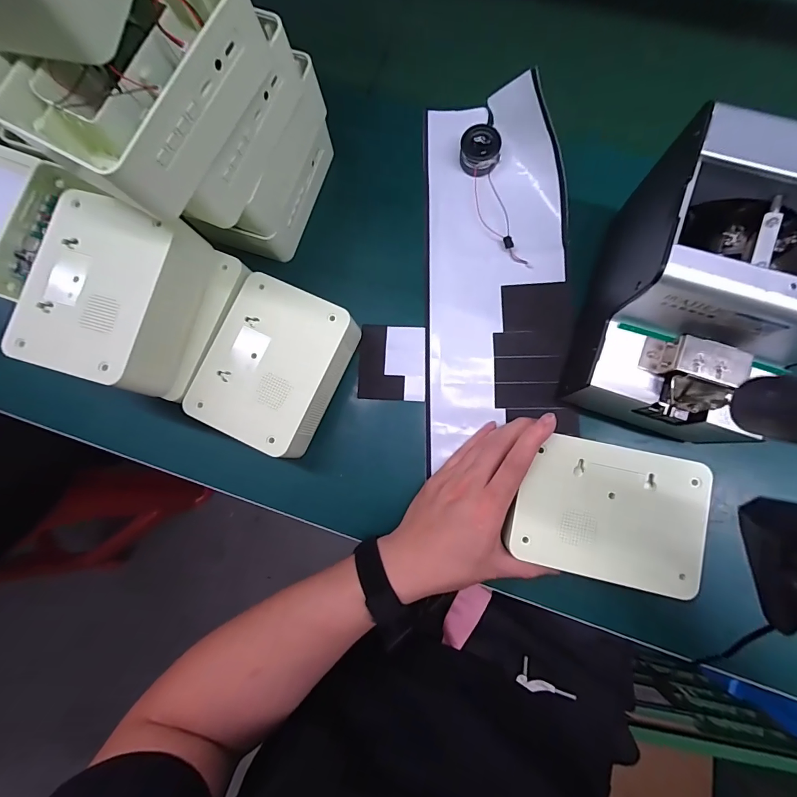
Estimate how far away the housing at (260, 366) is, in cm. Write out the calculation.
Endpoints: (310, 293), (238, 441)
Physical size ~ 14.9 cm
Apparent size = sqrt((310 - 238)**2 + (441 - 293)**2) = 165 px
Focal length ~ 390 px
Depth = focal length * physical size / apparent size = 390 * 14.9 / 165 = 35.2 cm
